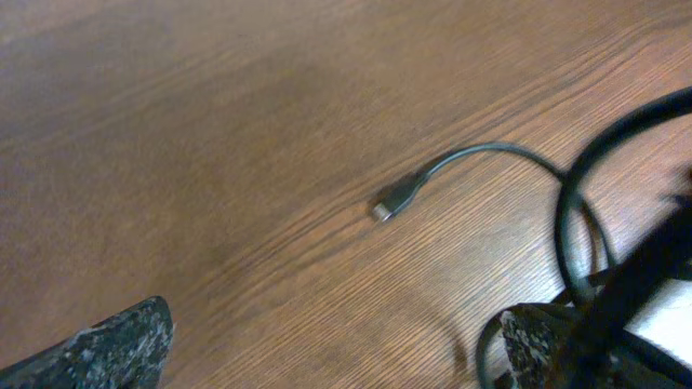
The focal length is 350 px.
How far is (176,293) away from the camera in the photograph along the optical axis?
207 millimetres

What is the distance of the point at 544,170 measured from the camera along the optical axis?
259 millimetres

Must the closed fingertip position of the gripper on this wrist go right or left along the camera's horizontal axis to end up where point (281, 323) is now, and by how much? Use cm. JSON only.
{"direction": "left", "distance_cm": 3.7}

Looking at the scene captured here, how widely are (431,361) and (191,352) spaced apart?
137 millimetres

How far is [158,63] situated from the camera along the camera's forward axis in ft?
0.878

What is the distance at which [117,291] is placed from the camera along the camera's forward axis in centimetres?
20.5

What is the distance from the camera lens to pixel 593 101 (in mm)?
287

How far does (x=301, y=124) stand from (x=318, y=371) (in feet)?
0.535

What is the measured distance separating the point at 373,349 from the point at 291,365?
0.048 meters

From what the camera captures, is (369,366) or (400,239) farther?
(400,239)

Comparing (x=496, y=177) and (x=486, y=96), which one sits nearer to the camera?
(x=496, y=177)

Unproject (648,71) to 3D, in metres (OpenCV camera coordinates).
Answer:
(0.264, -0.108, 0.304)

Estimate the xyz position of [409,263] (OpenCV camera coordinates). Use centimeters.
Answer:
(4.0, 4.3, 22.5)

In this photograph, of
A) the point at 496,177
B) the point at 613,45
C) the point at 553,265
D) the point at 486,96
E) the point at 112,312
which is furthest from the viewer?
the point at 613,45

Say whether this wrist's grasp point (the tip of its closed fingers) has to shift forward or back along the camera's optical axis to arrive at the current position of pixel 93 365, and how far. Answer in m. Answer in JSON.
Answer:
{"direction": "back", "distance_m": 0.031}

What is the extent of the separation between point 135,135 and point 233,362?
0.166 meters

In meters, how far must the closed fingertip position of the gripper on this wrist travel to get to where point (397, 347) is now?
0.128

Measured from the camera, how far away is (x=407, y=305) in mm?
215

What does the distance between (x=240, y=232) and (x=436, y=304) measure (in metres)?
0.130

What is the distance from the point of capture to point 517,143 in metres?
0.265

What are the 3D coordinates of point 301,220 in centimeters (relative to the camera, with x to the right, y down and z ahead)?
(-3.0, 1.7, 23.0)

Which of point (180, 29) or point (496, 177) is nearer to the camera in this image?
point (496, 177)

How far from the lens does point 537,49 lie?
0.303 meters

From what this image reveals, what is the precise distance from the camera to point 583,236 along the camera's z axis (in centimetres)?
24.1

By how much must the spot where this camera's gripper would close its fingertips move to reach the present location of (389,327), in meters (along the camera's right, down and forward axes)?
(0.027, 0.046, 0.114)

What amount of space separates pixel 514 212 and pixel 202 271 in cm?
20.9

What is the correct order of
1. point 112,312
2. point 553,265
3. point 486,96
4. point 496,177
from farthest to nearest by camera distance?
point 486,96 → point 496,177 → point 553,265 → point 112,312
